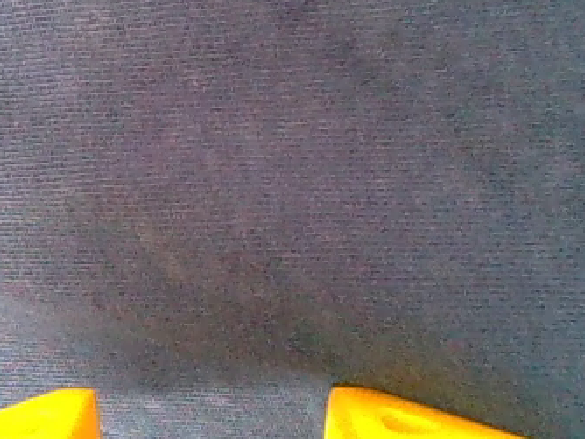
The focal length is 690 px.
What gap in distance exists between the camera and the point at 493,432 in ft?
0.265

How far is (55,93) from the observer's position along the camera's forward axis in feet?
0.282

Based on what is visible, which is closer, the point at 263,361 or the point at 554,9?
the point at 554,9

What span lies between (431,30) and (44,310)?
0.066 metres

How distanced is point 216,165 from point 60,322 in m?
0.036

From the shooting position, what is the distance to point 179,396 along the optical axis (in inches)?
3.96

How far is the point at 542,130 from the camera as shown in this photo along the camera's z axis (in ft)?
0.259

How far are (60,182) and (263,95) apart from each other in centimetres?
3.1

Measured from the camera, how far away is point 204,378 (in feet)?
0.324

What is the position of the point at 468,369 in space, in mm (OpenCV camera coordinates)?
(22, 19, 91)

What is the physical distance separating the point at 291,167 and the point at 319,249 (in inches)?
0.45

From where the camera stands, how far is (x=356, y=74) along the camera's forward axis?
0.080 m

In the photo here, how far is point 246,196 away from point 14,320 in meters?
0.043

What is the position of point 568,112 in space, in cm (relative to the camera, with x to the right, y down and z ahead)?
(2.9, -1.2, 7.8)

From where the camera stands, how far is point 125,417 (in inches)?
4.09

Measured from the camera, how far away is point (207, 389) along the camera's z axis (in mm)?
99

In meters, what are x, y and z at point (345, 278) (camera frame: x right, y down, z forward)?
(0.006, 0.007, 0.089)

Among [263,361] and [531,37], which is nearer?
[531,37]

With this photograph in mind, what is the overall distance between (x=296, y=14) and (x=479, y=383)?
2.02 inches

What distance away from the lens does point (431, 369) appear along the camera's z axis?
92mm
